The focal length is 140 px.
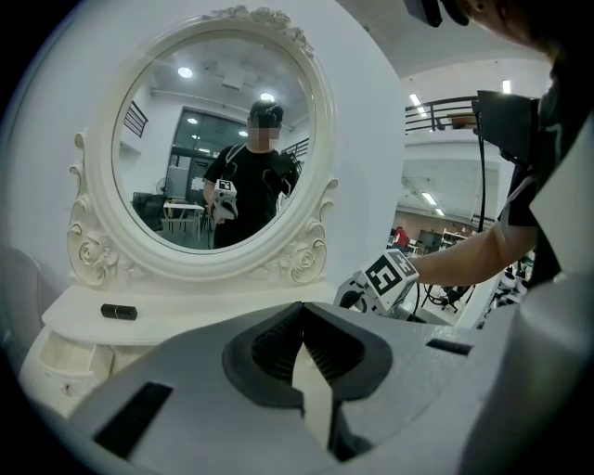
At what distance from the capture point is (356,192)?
46.6cm

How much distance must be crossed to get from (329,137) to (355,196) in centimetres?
22.3

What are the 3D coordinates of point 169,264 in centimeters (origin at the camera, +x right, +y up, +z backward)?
(-24.6, -5.7, -20.7)

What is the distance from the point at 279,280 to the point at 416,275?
308 millimetres

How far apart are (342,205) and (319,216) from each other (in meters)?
0.12

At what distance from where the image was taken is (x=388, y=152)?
52.4 centimetres

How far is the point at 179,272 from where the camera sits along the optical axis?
8.67 inches

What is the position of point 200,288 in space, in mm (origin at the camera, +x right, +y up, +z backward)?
(-216, -116, -258)

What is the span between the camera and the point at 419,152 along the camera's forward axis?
1.82 metres

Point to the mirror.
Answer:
(218, 140)

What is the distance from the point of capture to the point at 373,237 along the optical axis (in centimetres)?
60.3

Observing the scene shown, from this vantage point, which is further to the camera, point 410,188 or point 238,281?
point 410,188

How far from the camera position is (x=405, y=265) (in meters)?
0.20

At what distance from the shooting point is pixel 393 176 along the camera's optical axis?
0.59 metres

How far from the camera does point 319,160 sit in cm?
33.0

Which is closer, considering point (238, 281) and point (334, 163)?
point (238, 281)

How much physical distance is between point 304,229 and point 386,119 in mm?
658
